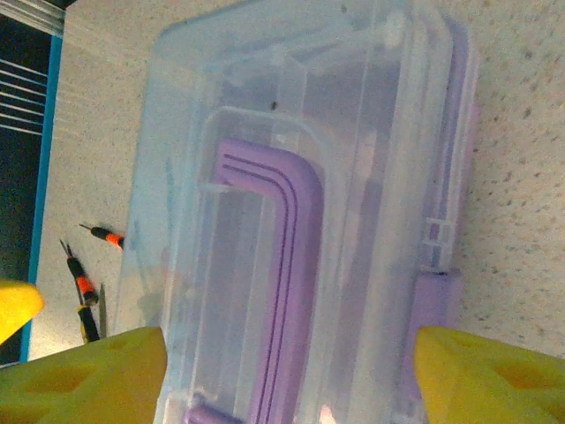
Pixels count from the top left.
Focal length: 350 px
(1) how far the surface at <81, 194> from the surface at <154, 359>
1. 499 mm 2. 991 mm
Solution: 1. 499 mm
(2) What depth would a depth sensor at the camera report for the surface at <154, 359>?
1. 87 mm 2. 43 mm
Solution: 1. 87 mm
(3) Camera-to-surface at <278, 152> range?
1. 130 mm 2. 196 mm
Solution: 1. 130 mm
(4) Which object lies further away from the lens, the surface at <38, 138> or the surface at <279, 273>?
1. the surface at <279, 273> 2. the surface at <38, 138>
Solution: 2. the surface at <38, 138>
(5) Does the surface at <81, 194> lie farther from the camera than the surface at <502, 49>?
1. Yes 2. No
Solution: 1. Yes
